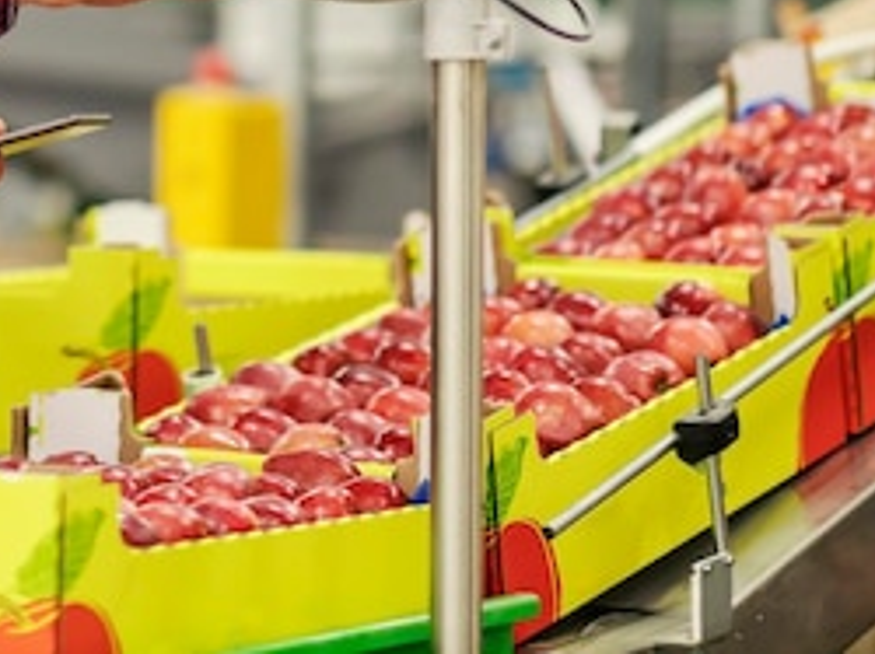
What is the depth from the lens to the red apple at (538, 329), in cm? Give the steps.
Opposite edges: (502, 331), (574, 331)
Real size across the view ≈ 5.8 cm
Size in the image = 574 - 502 = 72 px
Focal length ≈ 3460 px
Depth = focal length · real size / size in the image = 3460 · 5.8 / 72 = 278.7 cm
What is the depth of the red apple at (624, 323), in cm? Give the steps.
Opposite edges: (594, 323), (661, 323)
Real size across the view ≈ 5.5 cm
Size in the image = 661 - 594 = 67 px
Depth = focal length · real size / size in the image = 3460 · 5.5 / 67 = 284.0 cm
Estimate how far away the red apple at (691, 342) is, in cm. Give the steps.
Opposite edges: (652, 347), (729, 347)
Real size across the view ≈ 6.2 cm
Size in the image = 729 - 652 = 77 px
Depth = focal length · real size / size in the image = 3460 · 6.2 / 77 = 278.6 cm
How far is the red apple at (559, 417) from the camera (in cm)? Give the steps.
Opposite edges: (538, 383), (575, 442)
Real size across the view ≈ 5.2 cm
Size in the image = √((575 - 538)² + (442 - 383)²) = 70 px
Depth = focal length · real size / size in the image = 3460 · 5.2 / 70 = 257.0 cm
